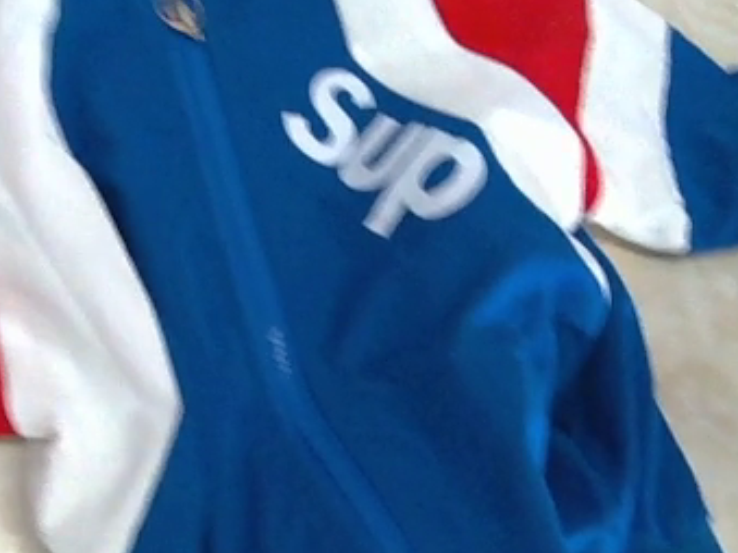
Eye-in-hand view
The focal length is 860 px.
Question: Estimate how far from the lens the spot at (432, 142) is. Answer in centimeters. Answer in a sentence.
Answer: I'd say 36.0 centimeters.

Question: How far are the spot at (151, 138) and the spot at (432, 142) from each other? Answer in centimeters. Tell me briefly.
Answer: Somewhere around 11.7 centimeters.

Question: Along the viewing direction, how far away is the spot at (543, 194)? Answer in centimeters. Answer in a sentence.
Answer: I'd say 38.4 centimeters.

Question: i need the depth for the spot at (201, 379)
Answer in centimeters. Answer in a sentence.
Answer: It's roughly 28.0 centimeters from the lens.

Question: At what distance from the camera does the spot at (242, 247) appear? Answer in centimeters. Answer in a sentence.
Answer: Its depth is about 32.9 centimeters.

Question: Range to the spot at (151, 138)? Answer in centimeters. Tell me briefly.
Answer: 30.9 centimeters from the camera.

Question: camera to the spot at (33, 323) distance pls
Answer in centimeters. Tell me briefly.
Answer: Roughly 25.6 centimeters from the viewpoint.

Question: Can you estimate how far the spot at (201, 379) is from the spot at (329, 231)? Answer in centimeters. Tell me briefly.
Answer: Around 9.6 centimeters, point to point.

